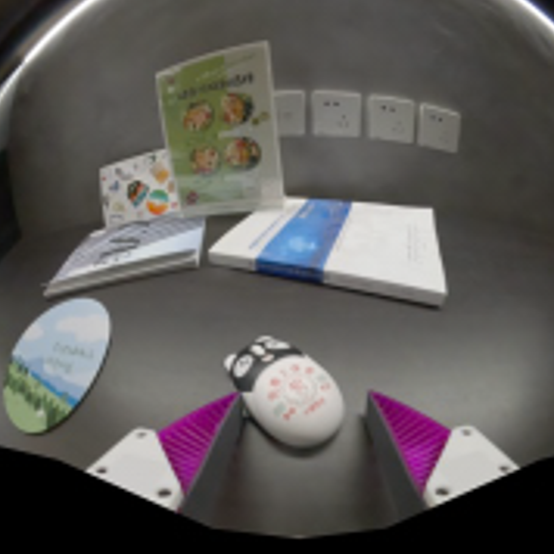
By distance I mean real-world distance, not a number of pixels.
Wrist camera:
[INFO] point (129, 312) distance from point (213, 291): 11.2 cm.
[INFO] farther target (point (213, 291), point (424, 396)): Point (213, 291).
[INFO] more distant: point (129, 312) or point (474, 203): Point (474, 203).
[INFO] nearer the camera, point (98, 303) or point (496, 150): Point (98, 303).
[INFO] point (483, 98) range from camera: 32.9 cm.
